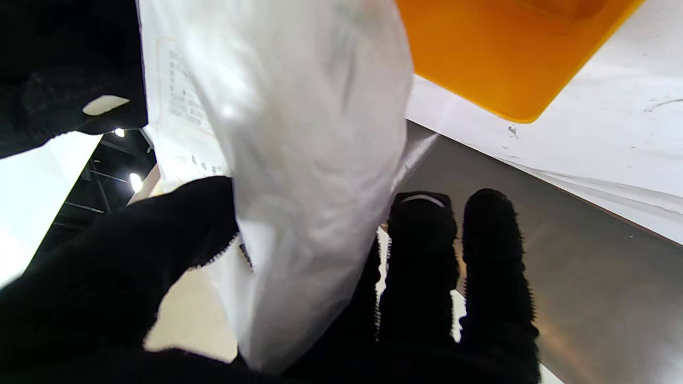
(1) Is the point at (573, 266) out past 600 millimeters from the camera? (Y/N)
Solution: N
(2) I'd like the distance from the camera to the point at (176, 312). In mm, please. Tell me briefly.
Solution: The point at (176, 312) appears at a camera distance of 630 millimeters.
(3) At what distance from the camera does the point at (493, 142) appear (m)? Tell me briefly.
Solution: Looking through the camera, the point at (493, 142) is about 0.368 meters away.
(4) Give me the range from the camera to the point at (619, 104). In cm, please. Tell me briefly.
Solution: Relative to the camera, the point at (619, 104) sits at a depth of 18.1 centimeters.
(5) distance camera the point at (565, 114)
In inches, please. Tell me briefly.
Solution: From the viewpoint of this photo, the point at (565, 114) is 8.8 inches away.
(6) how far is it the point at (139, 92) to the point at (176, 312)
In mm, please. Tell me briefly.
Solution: The point at (139, 92) and the point at (176, 312) are 626 millimeters apart.
